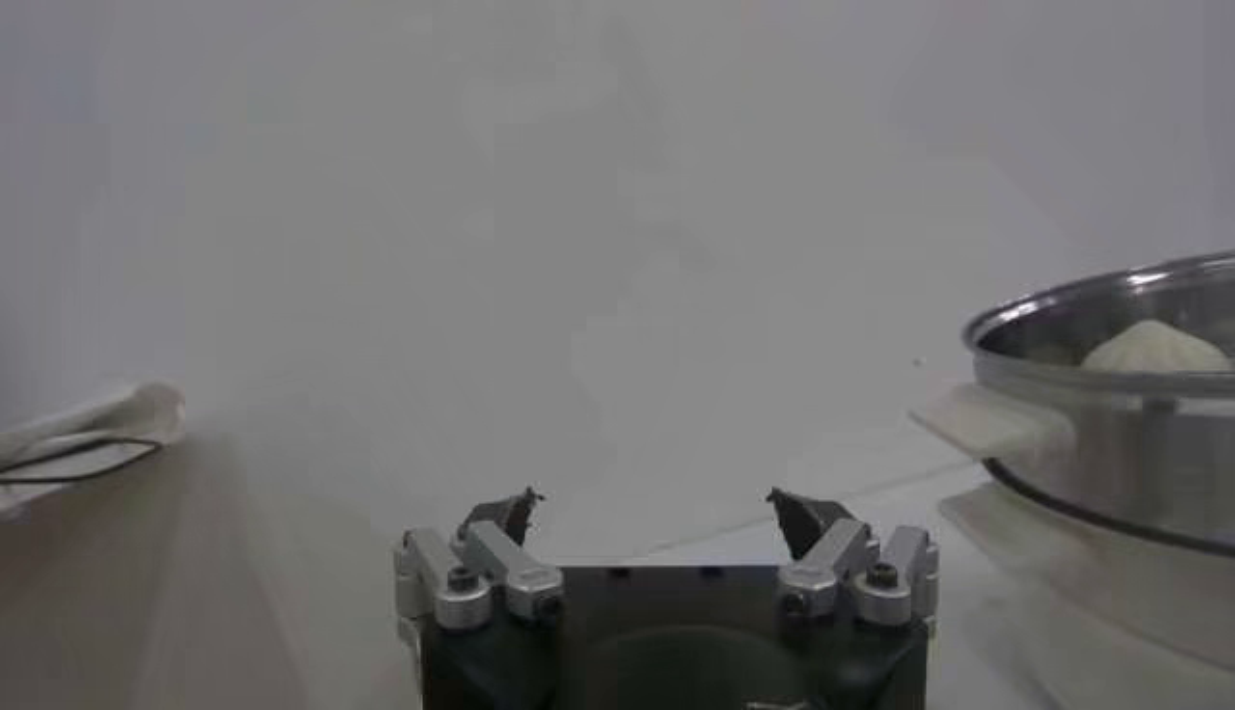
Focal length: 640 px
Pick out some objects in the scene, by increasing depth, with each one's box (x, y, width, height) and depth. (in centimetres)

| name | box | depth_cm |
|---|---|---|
| silver metal steamer pot | [951, 253, 284, 303] | 25.8 |
| white steamed bun | [1083, 320, 150, 52] | 38.2 |

